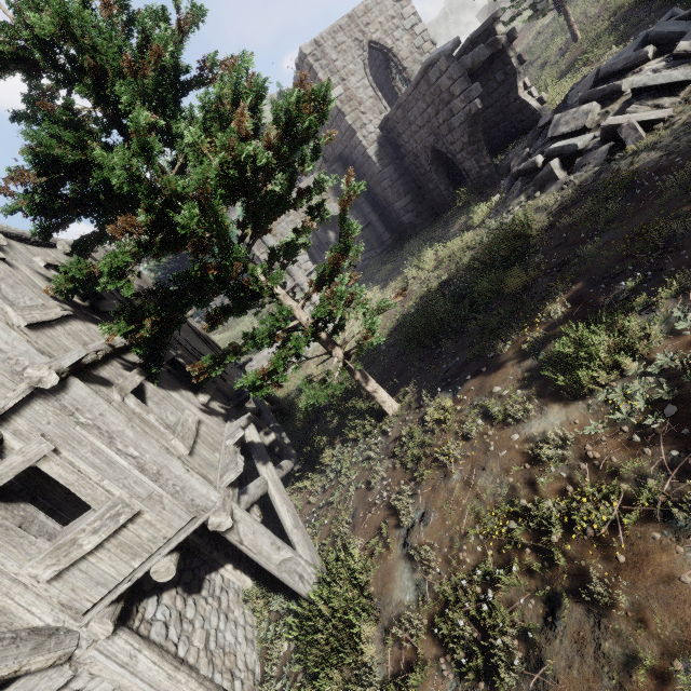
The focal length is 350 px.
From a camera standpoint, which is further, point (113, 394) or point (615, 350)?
point (113, 394)

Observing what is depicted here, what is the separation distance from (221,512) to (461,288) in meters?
8.14

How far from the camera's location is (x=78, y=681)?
4.57 meters

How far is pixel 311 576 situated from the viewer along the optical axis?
5.50m

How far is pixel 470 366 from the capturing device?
712cm

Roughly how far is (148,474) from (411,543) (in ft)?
12.9

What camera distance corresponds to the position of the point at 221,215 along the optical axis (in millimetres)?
4504

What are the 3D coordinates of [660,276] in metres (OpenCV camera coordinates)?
(4.59, -1.00, 5.04)

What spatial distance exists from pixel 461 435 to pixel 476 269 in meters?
6.00

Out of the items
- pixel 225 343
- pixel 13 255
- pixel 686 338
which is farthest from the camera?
pixel 225 343

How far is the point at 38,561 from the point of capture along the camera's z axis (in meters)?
4.34

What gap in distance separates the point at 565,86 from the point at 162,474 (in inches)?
746

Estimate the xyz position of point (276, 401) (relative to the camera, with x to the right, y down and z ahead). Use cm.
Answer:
(-286, 232, 1441)

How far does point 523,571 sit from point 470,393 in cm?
303

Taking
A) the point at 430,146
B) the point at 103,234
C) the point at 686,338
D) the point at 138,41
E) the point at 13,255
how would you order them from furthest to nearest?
the point at 430,146
the point at 103,234
the point at 13,255
the point at 138,41
the point at 686,338

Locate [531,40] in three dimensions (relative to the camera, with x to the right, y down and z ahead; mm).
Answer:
(15144, -24802, 28094)

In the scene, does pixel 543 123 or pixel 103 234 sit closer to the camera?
pixel 103 234

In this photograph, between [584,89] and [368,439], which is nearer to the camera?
[368,439]

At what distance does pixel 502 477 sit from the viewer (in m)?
4.76

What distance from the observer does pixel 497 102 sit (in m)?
14.7

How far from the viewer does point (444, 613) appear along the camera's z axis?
431 cm

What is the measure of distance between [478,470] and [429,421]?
65.0 inches

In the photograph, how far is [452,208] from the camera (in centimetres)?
1645
